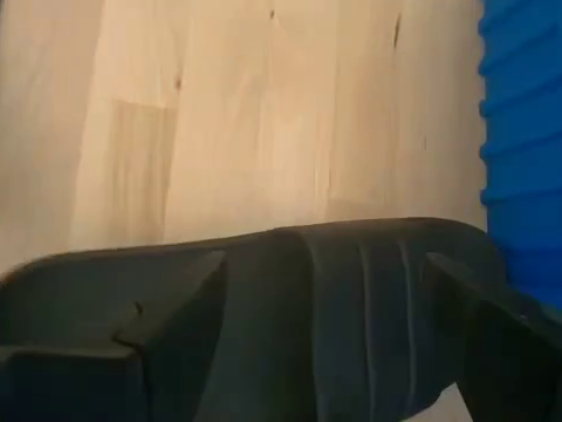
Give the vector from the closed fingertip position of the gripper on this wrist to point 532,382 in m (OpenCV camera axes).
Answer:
(0.031, 0.013, -0.043)

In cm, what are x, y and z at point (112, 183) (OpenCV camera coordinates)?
(-9.4, -1.5, 21.4)

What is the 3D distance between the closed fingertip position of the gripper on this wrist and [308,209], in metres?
0.127

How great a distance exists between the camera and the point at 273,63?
0.240 m

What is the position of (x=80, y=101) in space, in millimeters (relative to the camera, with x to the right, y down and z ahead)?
(-112, -61, 215)

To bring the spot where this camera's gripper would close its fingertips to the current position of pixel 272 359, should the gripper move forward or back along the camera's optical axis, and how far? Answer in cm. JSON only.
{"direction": "forward", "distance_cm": 8.0}

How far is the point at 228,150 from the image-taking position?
22.9 centimetres

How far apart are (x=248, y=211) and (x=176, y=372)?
0.530ft

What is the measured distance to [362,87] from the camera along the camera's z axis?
252 mm

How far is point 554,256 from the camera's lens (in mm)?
206

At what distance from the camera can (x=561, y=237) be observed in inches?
7.99

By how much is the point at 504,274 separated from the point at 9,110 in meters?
0.297

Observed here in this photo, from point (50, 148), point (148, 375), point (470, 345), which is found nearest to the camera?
point (148, 375)

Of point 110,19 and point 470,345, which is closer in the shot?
point 470,345

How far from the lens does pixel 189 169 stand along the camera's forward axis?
0.223 m

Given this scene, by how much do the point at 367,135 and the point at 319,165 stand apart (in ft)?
0.133

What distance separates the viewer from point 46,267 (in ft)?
0.556

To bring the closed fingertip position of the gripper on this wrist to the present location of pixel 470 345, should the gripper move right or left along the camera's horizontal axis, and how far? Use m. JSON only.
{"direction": "right", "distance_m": 0.028}

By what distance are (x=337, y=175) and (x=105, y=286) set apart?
0.145 m

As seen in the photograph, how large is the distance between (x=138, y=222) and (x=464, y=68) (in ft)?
0.807

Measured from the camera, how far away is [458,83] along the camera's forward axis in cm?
26.7

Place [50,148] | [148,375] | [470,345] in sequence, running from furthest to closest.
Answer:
[50,148] > [470,345] > [148,375]

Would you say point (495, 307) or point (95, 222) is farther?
point (95, 222)

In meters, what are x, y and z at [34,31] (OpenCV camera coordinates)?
(-0.136, -0.100, 0.212)

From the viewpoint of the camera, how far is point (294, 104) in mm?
240

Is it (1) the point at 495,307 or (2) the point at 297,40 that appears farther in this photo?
(2) the point at 297,40

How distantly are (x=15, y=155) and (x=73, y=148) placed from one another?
2.8 cm
